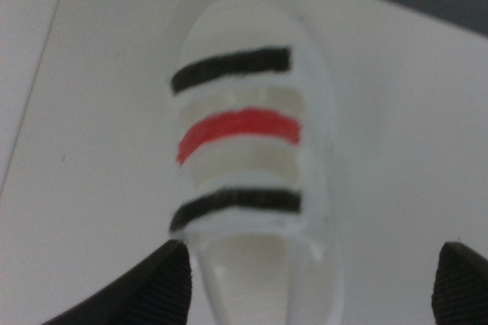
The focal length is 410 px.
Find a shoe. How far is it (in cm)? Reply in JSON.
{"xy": [258, 171], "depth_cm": 13.1}
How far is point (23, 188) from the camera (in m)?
0.208
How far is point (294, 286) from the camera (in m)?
0.168
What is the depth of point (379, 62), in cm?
16.8
